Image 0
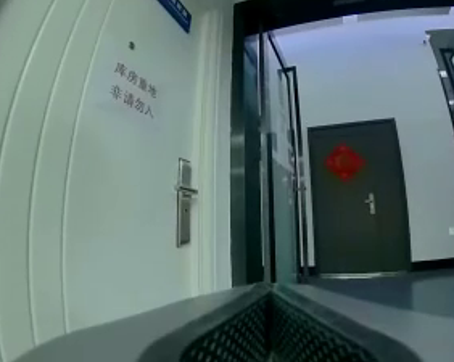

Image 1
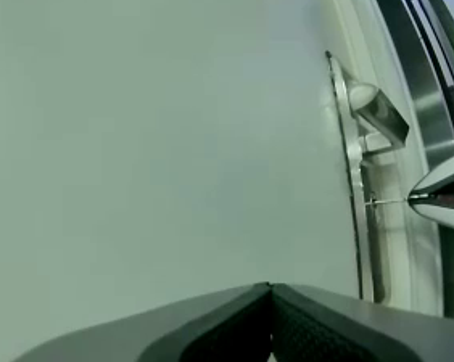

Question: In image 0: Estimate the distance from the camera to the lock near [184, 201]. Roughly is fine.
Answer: ~96cm

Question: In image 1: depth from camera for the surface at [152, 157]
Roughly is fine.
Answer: ~12cm

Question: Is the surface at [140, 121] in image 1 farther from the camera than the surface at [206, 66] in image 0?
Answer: no

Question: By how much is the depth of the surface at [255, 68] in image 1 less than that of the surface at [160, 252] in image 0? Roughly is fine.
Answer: 65cm

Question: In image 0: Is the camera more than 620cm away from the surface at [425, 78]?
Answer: no

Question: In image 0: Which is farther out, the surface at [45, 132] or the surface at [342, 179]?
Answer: the surface at [342, 179]

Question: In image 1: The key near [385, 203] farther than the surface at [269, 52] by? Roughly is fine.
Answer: ~7cm

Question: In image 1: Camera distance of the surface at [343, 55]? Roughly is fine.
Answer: ~31cm

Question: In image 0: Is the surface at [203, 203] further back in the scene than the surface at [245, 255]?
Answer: no

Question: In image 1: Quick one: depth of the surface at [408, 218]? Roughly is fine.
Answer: ~26cm

